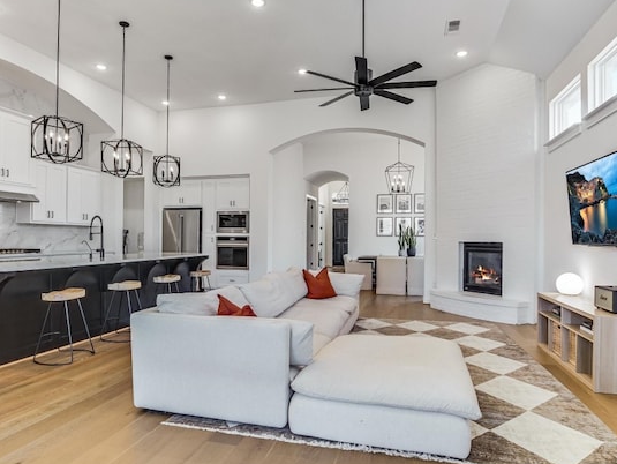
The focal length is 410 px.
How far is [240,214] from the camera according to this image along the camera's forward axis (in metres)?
7.78

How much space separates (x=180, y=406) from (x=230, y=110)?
634 cm

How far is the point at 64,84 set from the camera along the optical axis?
6.05 meters

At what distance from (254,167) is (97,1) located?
12.4 ft

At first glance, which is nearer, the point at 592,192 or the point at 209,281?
the point at 592,192

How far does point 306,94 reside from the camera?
732 cm

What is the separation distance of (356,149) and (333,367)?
8.92 meters

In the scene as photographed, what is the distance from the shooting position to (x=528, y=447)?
7.62ft

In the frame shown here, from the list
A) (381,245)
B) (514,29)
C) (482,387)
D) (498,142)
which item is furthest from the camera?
(381,245)

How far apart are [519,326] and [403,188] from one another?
4638 mm

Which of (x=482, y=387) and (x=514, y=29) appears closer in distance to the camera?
(x=482, y=387)

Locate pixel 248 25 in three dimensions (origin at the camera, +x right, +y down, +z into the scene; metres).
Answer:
(-0.72, -2.47, 4.97)

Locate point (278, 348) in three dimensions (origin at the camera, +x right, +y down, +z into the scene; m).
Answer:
(-0.17, 0.67, 2.37)

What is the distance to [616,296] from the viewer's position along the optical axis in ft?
10.6

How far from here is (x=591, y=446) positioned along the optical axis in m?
2.36

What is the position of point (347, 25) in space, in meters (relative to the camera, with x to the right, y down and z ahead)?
(0.46, -2.46, 4.99)

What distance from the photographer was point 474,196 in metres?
6.29

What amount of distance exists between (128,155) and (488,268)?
5181mm

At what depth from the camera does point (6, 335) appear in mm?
3654

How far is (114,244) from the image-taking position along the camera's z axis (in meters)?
7.61

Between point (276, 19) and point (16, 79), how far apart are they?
398cm

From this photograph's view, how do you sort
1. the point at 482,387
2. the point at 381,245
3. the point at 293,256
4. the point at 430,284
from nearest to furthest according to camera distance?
1. the point at 482,387
2. the point at 430,284
3. the point at 293,256
4. the point at 381,245

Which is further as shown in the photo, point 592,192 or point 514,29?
point 514,29
